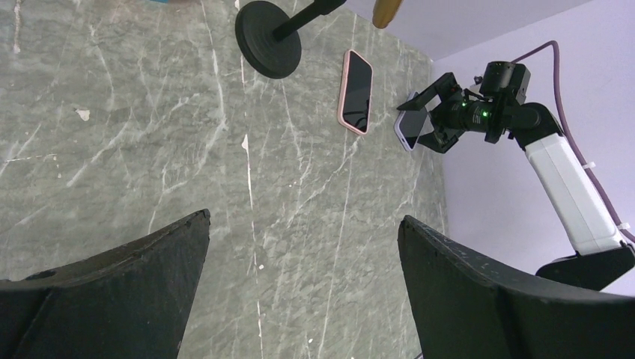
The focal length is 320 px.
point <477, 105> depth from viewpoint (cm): 57.9
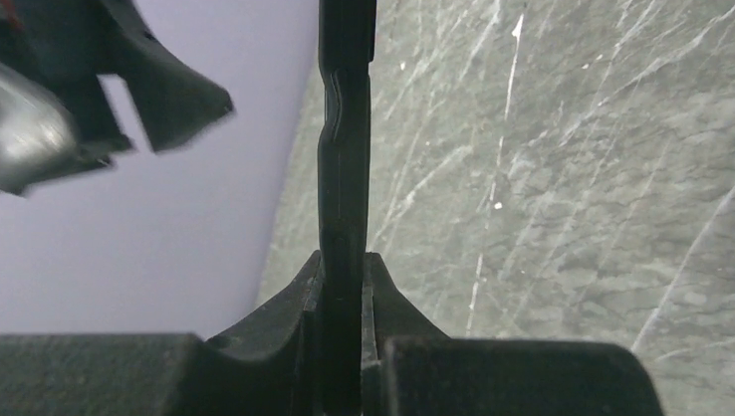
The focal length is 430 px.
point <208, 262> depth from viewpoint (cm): 76.6
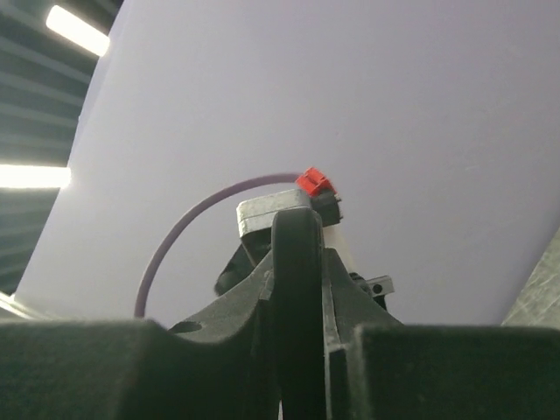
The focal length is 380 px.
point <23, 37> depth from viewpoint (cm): 199.1
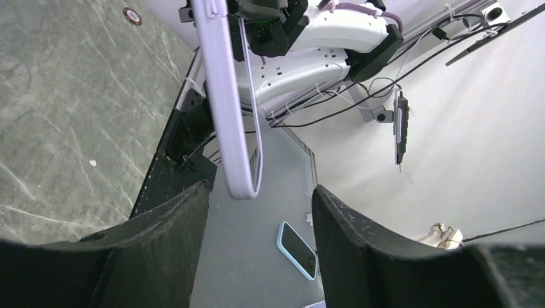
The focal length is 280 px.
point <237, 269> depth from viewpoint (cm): 49.4
